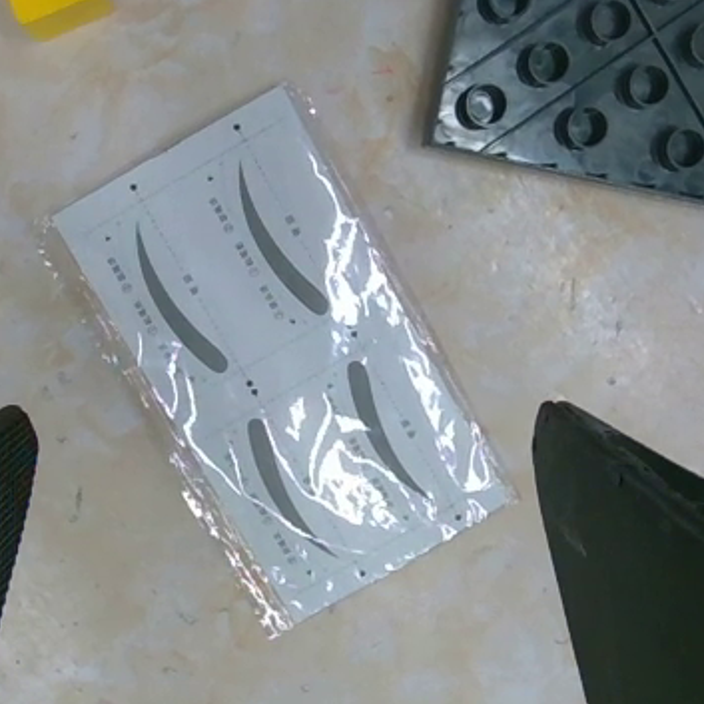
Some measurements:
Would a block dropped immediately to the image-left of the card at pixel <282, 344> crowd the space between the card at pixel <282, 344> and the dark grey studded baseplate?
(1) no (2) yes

1

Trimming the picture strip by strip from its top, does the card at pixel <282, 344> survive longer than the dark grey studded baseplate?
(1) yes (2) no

1

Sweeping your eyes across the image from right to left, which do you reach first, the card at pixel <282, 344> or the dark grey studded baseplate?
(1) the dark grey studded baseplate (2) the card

1

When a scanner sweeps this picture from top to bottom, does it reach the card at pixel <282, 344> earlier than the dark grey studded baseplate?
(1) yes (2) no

2

